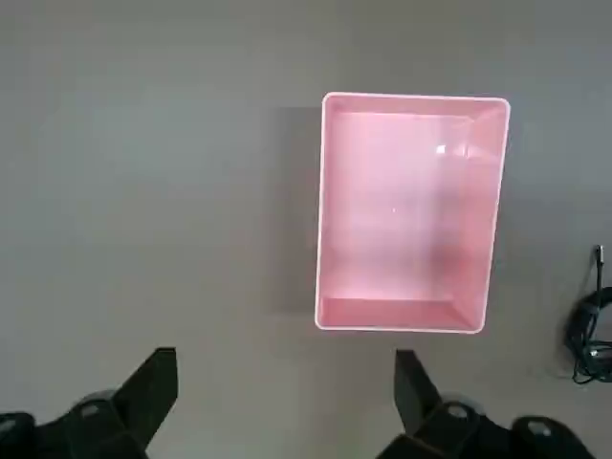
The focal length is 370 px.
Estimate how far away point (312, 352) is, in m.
0.63
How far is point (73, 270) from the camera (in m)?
0.61
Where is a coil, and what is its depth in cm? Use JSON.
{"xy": [589, 330], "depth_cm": 61.6}
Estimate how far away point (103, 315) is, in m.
0.63
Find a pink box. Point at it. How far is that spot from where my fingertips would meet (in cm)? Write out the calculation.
Where the fingertips would meet: pixel (288, 355), depth ≈ 15.6 cm
Pink box: pixel (410, 210), depth ≈ 59.2 cm
Ahead = object depth - fingertip depth = 59.2 - 15.6 = 43.6 cm
Right of the fingertips ≈ 17.3 cm
Down from the fingertips ≈ -8.9 cm
Total distance = √(ahead² + right² + down²) = √(43.6² + 17.3² + (-8.9)²) = 47.7 cm
